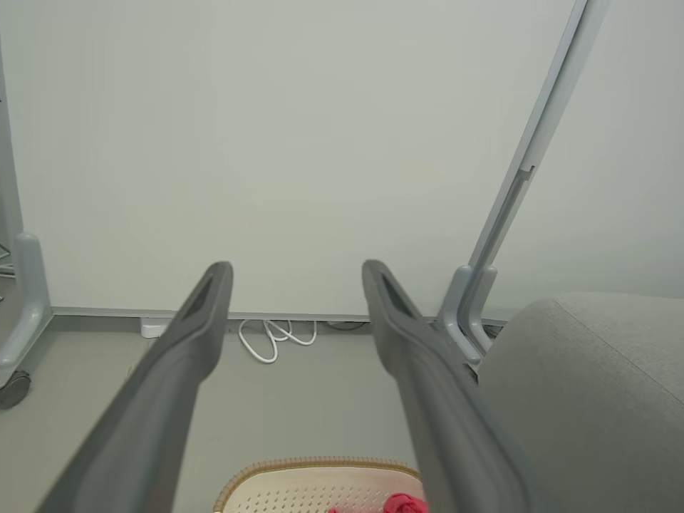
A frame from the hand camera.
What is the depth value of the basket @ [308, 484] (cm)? The basket @ [308, 484] sits about 45.8 centimetres away.
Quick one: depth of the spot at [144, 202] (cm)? It's 61.9 centimetres away.
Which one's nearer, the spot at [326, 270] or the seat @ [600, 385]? The seat @ [600, 385] is in front.
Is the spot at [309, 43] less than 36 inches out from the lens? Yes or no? yes
